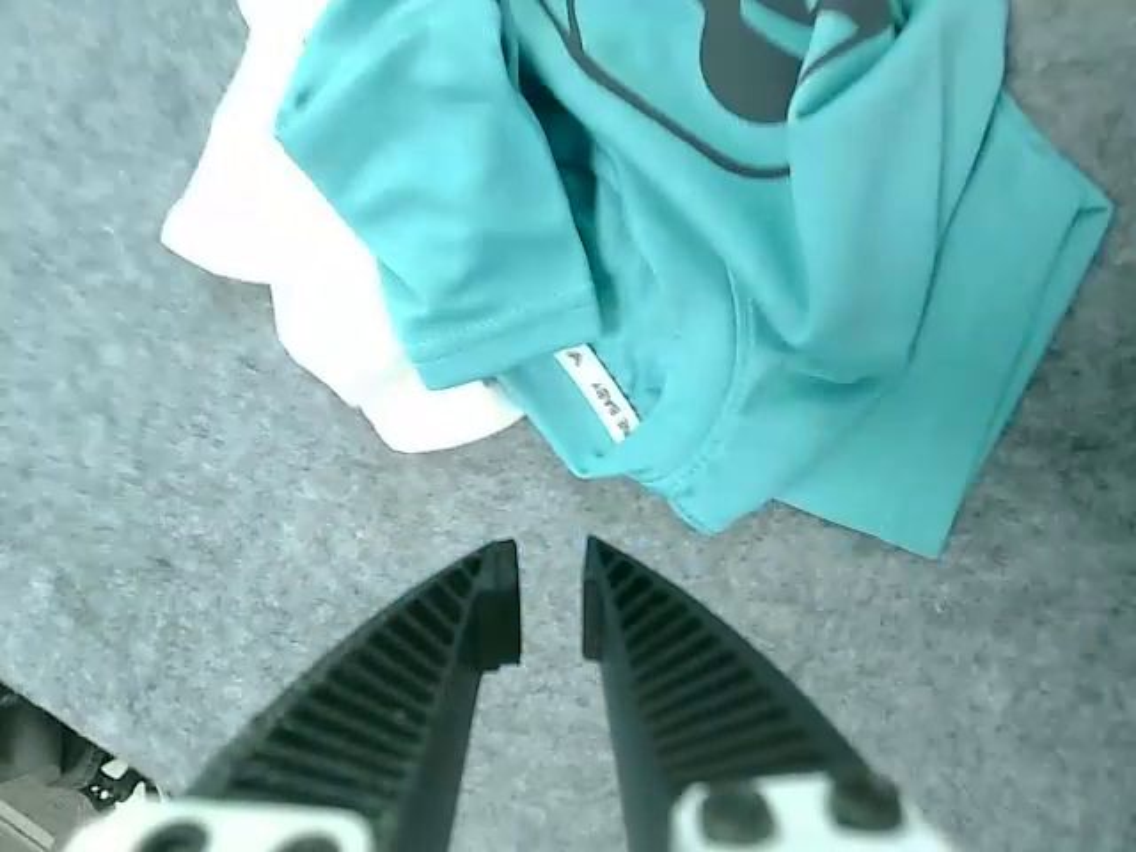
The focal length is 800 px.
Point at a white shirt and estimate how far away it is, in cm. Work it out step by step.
Position in the image: (265, 231)
Edge pixels: (228, 88), (401, 452)
Span in pixels = √((401 - 228)² + (452 - 88)²) = 403 px
Physical span ≈ 13.9 cm
Depth = focal length × physical span / span in pixels = 800 × 13.9 / 403 = 27.6 cm
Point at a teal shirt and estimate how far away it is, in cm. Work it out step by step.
Position in the image: (765, 267)
Edge pixels: (380, 277), (1081, 277)
Span in pixels = 1081 - 380 = 701 px
Physical span ≈ 19.6 cm
Depth = focal length × physical span / span in pixels = 800 × 19.6 / 701 = 22.4 cm
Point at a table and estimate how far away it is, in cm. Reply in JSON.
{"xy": [178, 499], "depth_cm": 29.3}
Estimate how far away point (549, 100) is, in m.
0.212
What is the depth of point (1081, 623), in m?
0.227
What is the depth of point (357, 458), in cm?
27.7
